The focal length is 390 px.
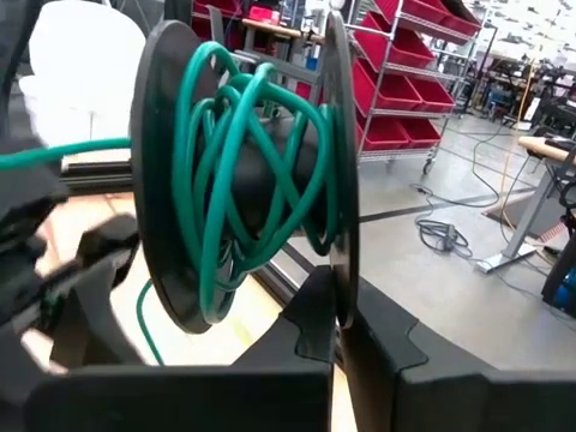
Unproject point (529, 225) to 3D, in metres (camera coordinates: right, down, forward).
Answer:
(1.499, 0.056, 2.336)

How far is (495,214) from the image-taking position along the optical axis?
122.98 inches

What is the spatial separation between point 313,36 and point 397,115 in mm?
957

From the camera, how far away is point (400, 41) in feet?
9.458

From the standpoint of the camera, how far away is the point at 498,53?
522.0cm

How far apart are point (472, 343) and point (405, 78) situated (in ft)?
7.318

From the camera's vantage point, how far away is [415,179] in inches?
141.20

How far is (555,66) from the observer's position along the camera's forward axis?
4867 millimetres

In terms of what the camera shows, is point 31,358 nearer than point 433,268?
Yes

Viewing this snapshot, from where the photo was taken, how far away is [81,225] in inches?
19.33

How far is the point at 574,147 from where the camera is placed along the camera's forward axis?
182.2cm

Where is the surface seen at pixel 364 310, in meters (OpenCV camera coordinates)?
(0.016, 0.019, 0.078)

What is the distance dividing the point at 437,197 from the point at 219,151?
3.436 meters

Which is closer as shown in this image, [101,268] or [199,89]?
[199,89]

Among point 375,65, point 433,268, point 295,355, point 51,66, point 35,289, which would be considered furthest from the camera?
point 375,65

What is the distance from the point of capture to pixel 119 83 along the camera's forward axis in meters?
1.647

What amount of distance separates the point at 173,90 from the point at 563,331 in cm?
229.0

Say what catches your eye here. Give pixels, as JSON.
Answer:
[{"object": "teal-green cord", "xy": [233, 156]}]
